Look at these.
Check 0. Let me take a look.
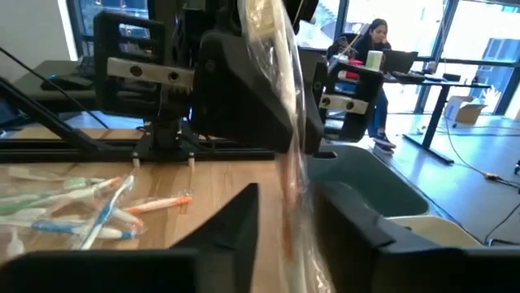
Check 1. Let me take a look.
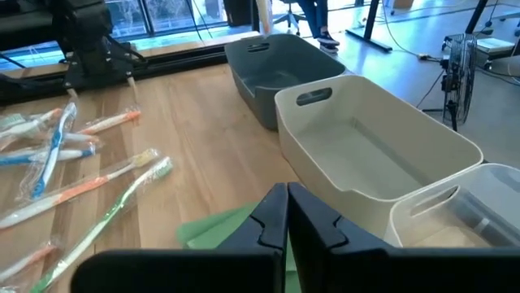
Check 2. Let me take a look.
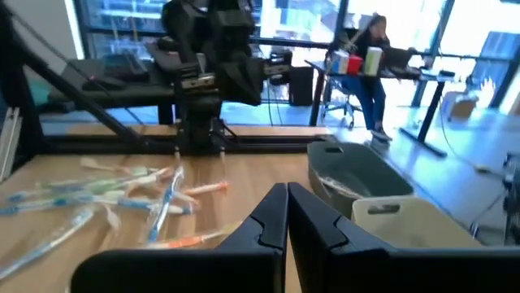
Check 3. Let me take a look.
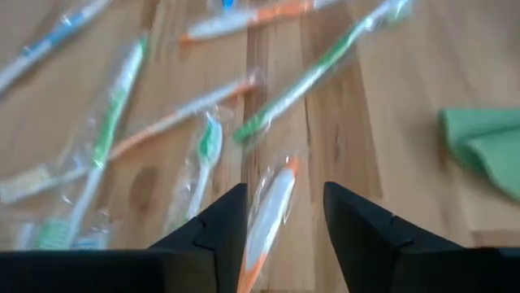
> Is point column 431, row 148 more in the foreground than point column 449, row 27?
Yes.
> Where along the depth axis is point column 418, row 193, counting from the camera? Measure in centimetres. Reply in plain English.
Relative to the camera, point column 418, row 193 sits at a depth of 15.8 centimeters.
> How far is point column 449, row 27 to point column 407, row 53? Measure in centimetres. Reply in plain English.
The 3D distance between point column 449, row 27 and point column 407, row 53 comes to 4.4 centimeters.
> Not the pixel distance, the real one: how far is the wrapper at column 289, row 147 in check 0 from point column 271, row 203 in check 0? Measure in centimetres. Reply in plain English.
Measured point to point, the wrapper at column 289, row 147 in check 0 and point column 271, row 203 in check 0 are 34.9 centimeters apart.
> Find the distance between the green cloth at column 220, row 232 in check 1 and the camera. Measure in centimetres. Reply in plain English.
The distance from the camera to the green cloth at column 220, row 232 in check 1 comes out to 25.7 centimeters.
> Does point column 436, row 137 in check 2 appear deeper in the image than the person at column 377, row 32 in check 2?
Yes.
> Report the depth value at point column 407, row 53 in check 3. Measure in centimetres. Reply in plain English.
From the look of it, point column 407, row 53 in check 3 is 20.1 centimeters from the camera.
